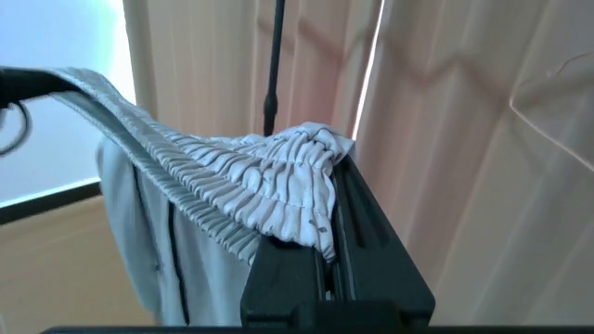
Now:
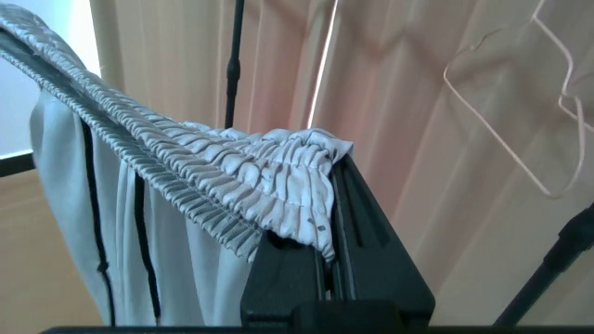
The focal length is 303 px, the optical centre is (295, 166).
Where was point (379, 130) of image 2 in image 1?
[430, 163]
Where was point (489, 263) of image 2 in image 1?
[579, 316]
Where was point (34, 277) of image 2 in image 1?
[74, 318]
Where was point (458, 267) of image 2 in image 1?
[536, 318]
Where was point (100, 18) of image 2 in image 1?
[138, 60]
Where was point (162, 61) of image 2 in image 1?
[196, 98]
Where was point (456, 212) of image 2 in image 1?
[529, 254]
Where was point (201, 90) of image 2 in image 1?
[235, 125]
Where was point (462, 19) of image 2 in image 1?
[527, 40]
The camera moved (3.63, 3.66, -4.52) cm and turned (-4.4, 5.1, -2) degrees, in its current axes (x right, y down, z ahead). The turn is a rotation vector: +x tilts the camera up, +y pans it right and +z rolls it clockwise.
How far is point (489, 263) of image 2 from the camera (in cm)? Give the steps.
Same point in image 1: (579, 316)
Lens distortion: small
Without the rotation = (579, 316) rotated by (4.4, -5.1, 2) degrees = (520, 287)
Parallax in x = 520 - 489 = 31 px
Pixels from centre = 520 - 295 = 225 px
Depth = (focal length · move right - pixels from centre · move ahead) / parallax = (303 · 3.63 - 225 · (-4.52)) / 31 = (1099.89 - (-1017)) / 31 = 2116.89 / 31 = 68.3 cm
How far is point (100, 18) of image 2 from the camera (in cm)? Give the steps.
Same point in image 1: (138, 60)
Lens distortion: small
Without the rotation = (138, 60) rotated by (4.4, -5.1, 2) degrees = (101, 20)
Parallax in y = 20 - 18 = 2 px, too small to triangulate
Depth by eye ≈ 126.8 cm
